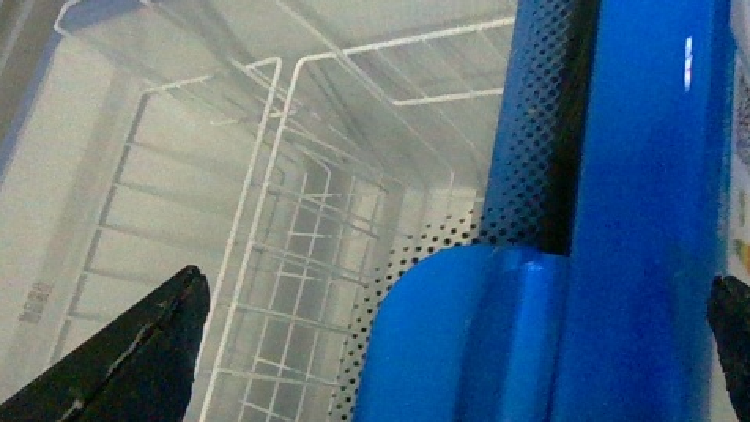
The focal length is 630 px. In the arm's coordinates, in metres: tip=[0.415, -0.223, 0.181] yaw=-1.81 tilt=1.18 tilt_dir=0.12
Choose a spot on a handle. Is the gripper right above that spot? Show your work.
Handle: pixel (434, 340)
Where the gripper would land: (535, 326)
Error right in the image ≈ -0.020 m
Error up in the image ≈ -0.001 m
Image right, in the arm's axes = (cos(yaw), sin(yaw)) = (cos(-1.81), sin(-1.81)) = (-0.237, -0.972)
Image up, in the arm's axes = (-sin(yaw), cos(yaw)) = (0.972, -0.237)
Move = error right · image right + error up · image up = -0.020 · (-0.237, -0.972) + (-0.001) · (0.972, -0.237) = (0.004, 0.020) m
Goal = tip + move = (0.415, -0.223) + (0.004, 0.020) = (0.419, -0.203) m
Distance to move = √(0.004² + 0.020²) = 0.02040 m
Lined up (within 0.02 m)? 0.02040 ≥ 0.02, so no
